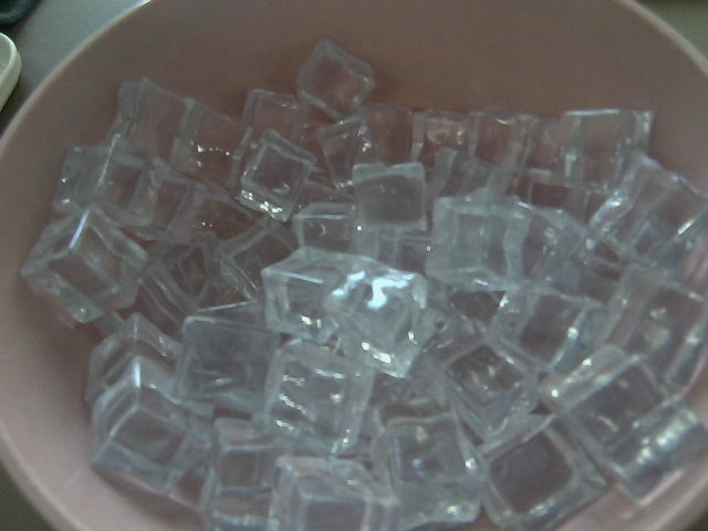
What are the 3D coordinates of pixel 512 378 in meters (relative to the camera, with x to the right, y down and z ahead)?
(0.044, 0.030, 0.142)

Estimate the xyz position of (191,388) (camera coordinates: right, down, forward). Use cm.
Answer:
(-4.3, 3.2, 13.6)

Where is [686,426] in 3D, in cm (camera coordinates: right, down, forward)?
(7.1, 3.4, 10.9)

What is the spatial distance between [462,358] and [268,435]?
5.7 cm

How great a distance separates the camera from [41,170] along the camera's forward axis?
15.5cm

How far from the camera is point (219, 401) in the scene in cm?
13.6

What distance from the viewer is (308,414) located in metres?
0.133

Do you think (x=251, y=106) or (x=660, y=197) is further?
(x=251, y=106)

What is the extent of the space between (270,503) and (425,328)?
0.204 ft

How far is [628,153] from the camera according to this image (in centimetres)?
15.6

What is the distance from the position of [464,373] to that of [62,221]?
126 mm

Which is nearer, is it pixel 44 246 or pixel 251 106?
pixel 44 246

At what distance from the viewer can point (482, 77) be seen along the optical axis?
0.653 ft

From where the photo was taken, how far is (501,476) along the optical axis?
126mm

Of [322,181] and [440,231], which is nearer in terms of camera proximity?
[440,231]

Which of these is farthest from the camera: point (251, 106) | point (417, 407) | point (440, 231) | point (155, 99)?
point (251, 106)

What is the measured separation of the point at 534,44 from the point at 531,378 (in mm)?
118

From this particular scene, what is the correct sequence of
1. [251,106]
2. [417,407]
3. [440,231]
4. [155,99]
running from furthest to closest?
1. [251,106]
2. [155,99]
3. [440,231]
4. [417,407]

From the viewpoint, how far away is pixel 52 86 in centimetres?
15.8

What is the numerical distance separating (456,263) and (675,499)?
78 millimetres

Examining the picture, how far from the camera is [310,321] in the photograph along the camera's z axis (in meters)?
0.149

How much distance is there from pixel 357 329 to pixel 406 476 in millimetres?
41

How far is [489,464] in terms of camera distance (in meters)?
0.127
